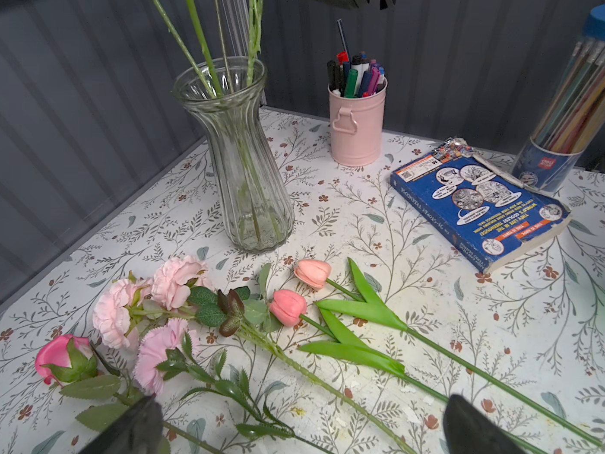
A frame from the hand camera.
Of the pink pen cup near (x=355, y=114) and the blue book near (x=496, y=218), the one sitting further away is the pink pen cup.
